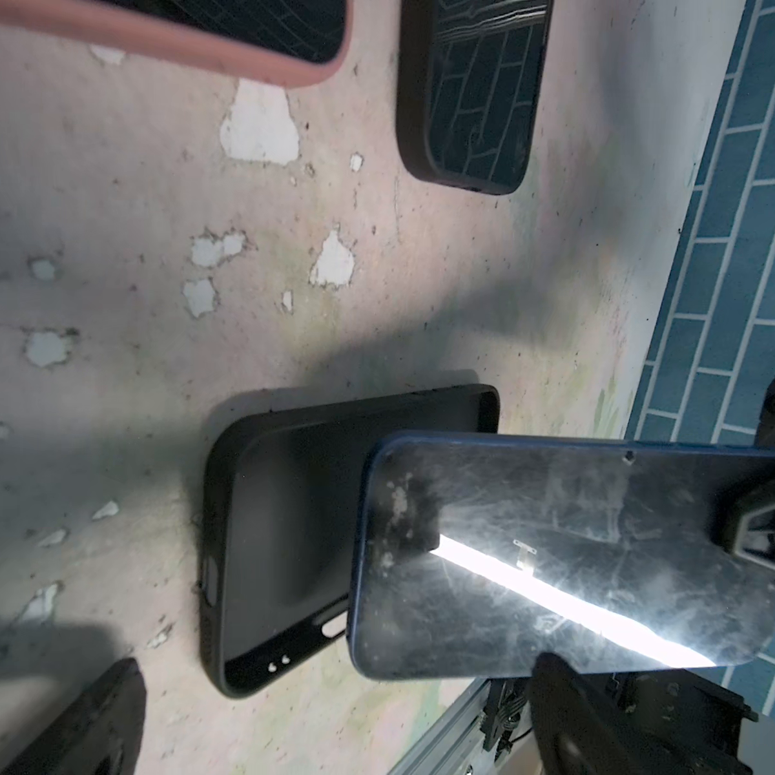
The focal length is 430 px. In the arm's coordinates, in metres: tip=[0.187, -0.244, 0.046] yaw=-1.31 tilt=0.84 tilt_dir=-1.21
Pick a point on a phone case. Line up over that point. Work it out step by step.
Phone case: at (274, 537)
Spot straight below the gripper: (233, 595)
Gap right in the image ≈ 0.014 m
Gap up in the image ≈ 0.009 m
Image right, in the arm's axes = (cos(yaw), sin(yaw)) = (cos(-1.31), sin(-1.31)) = (0.258, -0.966)
Image up, in the arm's axes = (-sin(yaw), cos(yaw)) = (0.966, 0.258)
Move = gap right × image right + gap up × image up = 0.014 × (0.258, -0.966) + 0.009 × (0.966, 0.258) = (0.012, -0.011) m
Goal = tip + move = (0.187, -0.244) + (0.012, -0.011) = (0.199, -0.255) m
Length of the move = √(0.012² + (-0.011)²) = 0.016 m
Lined up before the move (within 0.02 m)? 0.016 < 0.02, so yes
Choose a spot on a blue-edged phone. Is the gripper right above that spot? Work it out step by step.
Blue-edged phone: at (562, 555)
Spot straight below the gripper: (233, 595)
Gap right in the image ≈ 0.077 m
Gap up in the image ≈ -0.003 m
Image right, in the arm's axes = (cos(yaw), sin(yaw)) = (cos(-1.31), sin(-1.31)) = (0.258, -0.966)
Image up, in the arm's axes = (-sin(yaw), cos(yaw)) = (0.966, 0.258)
Move = gap right × image right + gap up × image up = 0.077 × (0.258, -0.966) + (-0.003) × (0.966, 0.258) = (0.017, -0.075) m
Goal = tip + move = (0.187, -0.244) + (0.017, -0.075) = (0.204, -0.319) m
Length of the move = √(0.017² + (-0.075)²) = 0.077 m
Lined up (within 0.02 m)? 0.077 ≥ 0.02, so no
